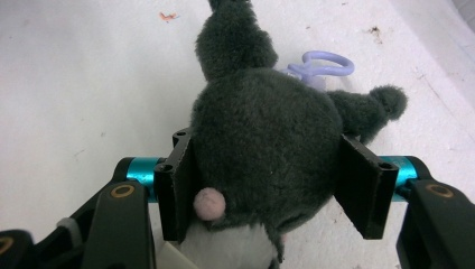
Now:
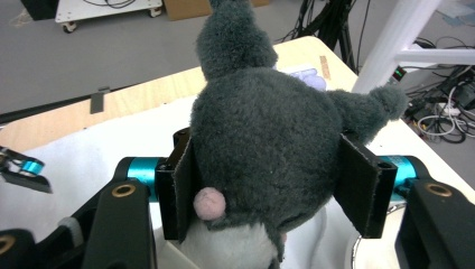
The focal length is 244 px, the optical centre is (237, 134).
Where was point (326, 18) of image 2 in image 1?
out of view
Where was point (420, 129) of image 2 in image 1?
out of view
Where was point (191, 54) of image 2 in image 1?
out of view
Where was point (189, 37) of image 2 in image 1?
out of view
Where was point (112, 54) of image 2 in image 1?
out of view
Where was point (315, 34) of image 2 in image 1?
out of view
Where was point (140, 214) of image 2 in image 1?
on the gripper
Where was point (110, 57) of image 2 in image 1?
out of view
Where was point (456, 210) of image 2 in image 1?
on the gripper
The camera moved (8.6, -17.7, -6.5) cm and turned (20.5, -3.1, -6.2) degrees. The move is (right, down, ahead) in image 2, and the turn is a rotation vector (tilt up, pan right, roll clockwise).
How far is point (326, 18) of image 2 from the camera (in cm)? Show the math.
Same point in image 1: out of view, so can't triangulate
Depth ≈ 114.6 cm
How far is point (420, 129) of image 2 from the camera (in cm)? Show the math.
Same point in image 1: out of view, so can't triangulate
Depth ≈ 115.5 cm
